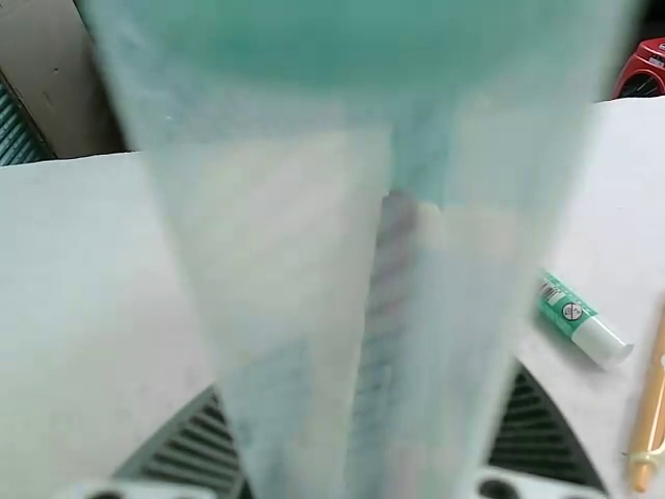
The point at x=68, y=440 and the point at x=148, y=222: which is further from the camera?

point at x=148, y=222

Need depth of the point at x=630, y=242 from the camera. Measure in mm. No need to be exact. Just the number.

283

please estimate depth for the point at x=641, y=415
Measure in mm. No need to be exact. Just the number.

202

